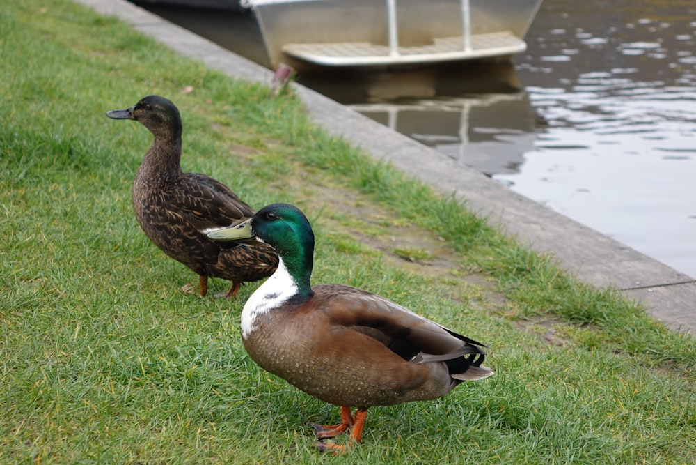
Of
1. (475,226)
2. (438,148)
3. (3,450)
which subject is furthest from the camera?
(438,148)

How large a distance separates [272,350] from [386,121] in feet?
22.8

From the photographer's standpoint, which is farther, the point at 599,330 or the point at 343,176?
the point at 343,176

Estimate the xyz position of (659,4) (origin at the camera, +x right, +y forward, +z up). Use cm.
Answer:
(611, 1536, 447)

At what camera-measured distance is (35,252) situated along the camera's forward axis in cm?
384

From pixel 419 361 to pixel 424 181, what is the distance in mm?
3592

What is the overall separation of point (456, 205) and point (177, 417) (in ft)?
10.0

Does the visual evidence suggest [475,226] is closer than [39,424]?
No

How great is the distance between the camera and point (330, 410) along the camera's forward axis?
305 cm

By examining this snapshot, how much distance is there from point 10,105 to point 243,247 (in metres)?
3.15

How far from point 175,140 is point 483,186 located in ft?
9.34

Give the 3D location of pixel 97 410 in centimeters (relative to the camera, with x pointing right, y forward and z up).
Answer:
(-87, 273, -62)

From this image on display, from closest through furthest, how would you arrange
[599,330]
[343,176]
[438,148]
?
[599,330]
[343,176]
[438,148]

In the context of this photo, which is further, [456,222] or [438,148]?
[438,148]

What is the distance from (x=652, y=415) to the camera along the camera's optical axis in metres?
3.19

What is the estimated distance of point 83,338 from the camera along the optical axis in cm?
317

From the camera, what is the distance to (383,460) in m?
2.68

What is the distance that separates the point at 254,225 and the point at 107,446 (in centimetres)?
90

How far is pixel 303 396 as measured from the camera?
305cm

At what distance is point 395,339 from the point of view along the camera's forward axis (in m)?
2.69

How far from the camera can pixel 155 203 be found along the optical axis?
372cm

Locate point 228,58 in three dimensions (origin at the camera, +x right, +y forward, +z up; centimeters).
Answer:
(-146, 955, 211)

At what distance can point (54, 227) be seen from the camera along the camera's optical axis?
4137mm
